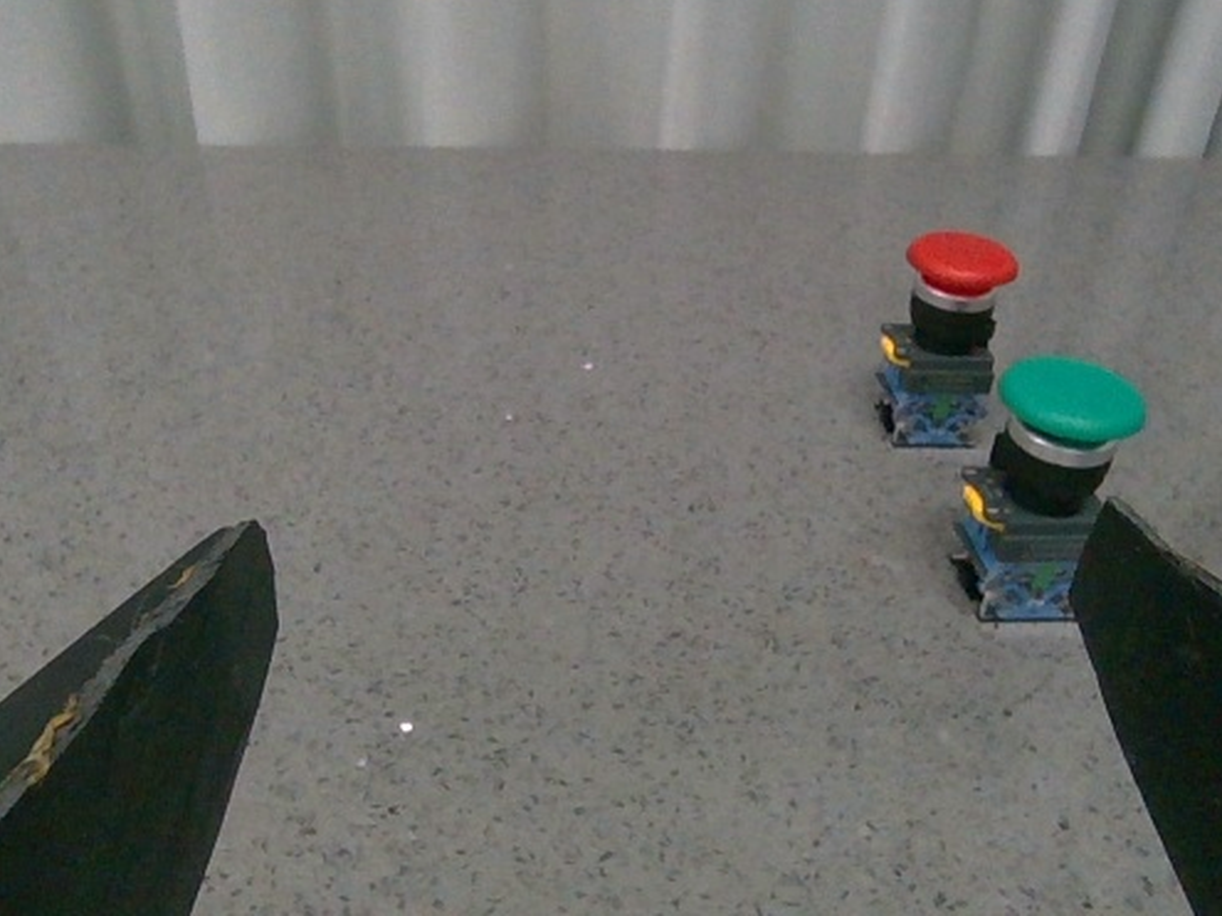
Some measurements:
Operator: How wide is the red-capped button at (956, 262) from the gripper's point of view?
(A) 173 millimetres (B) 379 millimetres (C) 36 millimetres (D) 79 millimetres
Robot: C
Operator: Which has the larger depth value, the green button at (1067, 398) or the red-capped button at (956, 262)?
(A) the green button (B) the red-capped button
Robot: B
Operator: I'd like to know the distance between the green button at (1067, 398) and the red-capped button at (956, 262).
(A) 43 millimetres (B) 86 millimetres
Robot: B
